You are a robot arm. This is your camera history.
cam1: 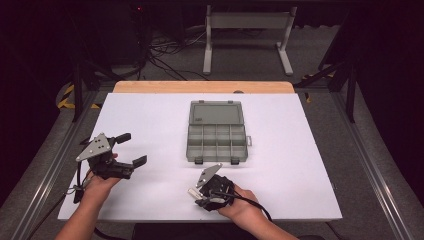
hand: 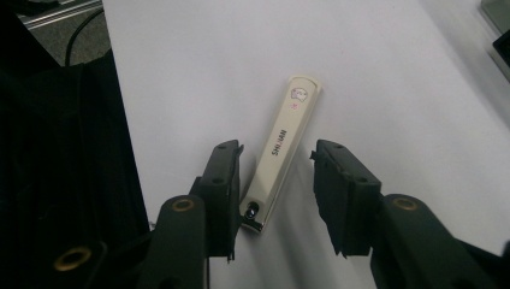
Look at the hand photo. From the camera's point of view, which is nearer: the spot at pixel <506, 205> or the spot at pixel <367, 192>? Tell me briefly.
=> Going with the spot at pixel <367, 192>.
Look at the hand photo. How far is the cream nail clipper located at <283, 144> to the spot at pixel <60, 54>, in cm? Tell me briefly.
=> Somewhere around 109 cm.
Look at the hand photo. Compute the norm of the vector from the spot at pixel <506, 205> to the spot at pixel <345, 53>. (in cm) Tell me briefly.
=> I'd say 9 cm.
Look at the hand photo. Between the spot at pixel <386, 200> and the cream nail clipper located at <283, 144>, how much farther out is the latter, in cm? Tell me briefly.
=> I'd say 4 cm.
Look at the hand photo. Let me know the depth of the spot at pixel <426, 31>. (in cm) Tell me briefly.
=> The camera is 13 cm from the spot at pixel <426, 31>.
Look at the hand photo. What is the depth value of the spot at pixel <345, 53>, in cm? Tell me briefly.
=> Looks like 13 cm.
